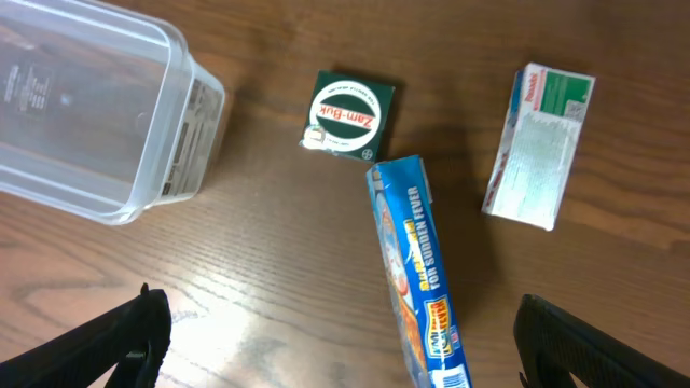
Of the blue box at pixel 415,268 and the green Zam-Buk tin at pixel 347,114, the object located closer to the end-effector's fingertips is the blue box.
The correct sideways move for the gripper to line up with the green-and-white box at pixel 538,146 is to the right.
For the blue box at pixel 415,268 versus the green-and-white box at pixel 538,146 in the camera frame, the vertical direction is down.
